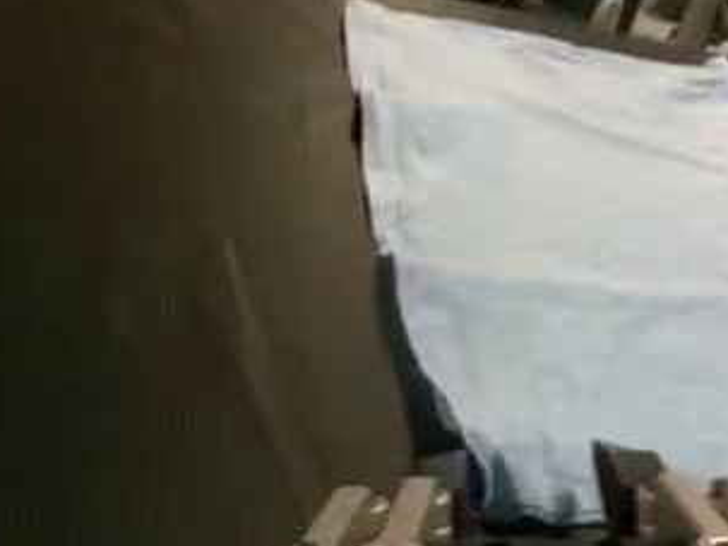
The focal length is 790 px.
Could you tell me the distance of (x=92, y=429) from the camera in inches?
9.38

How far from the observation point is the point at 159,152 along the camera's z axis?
0.365 m

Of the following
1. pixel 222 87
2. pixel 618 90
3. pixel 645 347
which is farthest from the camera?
pixel 618 90

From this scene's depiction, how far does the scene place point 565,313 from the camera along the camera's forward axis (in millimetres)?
311

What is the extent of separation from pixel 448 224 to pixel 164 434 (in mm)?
162

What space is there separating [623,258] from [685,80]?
283 mm

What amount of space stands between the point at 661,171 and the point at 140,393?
317mm

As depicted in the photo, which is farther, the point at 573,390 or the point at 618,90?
the point at 618,90

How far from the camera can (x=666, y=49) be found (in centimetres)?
65.7

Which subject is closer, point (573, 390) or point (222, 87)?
point (573, 390)

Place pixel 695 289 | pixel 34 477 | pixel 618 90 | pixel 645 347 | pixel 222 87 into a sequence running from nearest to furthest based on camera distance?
pixel 34 477
pixel 645 347
pixel 695 289
pixel 222 87
pixel 618 90

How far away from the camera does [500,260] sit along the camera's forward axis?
0.335m

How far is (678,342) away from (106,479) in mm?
215

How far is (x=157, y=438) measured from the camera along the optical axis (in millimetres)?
238

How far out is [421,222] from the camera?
1.152 ft

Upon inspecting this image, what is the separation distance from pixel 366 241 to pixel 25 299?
12.6 centimetres

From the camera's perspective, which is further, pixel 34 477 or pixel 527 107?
pixel 527 107

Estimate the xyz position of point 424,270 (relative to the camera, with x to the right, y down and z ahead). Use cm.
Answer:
(2.5, -0.1, 32.1)

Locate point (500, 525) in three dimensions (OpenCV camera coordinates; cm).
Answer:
(4.5, 8.1, 25.1)

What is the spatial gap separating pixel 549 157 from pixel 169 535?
0.289 m

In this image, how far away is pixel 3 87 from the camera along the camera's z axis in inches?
15.27

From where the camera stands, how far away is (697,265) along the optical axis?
0.359 m

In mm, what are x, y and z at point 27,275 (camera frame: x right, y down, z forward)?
(-110, 1, 288)
